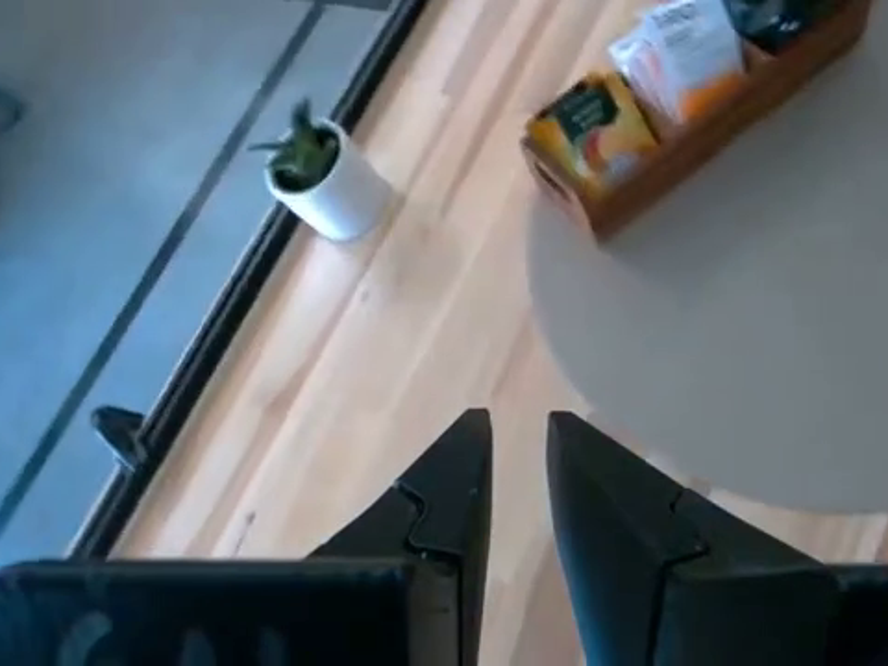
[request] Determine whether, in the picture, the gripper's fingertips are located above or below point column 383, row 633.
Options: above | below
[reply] above
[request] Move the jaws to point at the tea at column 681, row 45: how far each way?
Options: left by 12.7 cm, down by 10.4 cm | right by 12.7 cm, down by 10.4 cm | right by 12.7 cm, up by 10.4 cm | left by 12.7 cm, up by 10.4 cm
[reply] right by 12.7 cm, up by 10.4 cm
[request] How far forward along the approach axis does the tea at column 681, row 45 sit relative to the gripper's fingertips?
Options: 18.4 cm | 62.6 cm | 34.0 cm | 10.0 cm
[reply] 34.0 cm
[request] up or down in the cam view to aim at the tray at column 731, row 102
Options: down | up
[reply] up
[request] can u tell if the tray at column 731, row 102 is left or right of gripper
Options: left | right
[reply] right
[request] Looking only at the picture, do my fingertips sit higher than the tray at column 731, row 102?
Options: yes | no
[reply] no
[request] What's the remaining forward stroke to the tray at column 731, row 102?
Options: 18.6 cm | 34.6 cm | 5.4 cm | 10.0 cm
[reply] 34.6 cm
